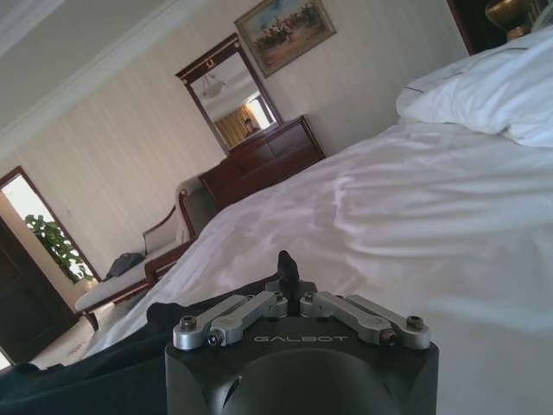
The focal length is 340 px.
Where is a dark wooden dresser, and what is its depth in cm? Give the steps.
Position in the image: (271, 157)
Edge pixels: (208, 190), (313, 135)
Span in the image = √((313 − 208)² + (190 − 135)²) = 119 px
Real span ≈ 114.1 cm
Distance from the camera = focal length × real span ÷ span in the image = 340 × 114.1 ÷ 119 = 326.0 cm
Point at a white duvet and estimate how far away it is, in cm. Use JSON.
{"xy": [427, 220], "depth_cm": 49.0}
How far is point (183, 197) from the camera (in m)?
3.09
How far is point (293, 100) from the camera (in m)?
3.43
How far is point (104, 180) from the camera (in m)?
3.97
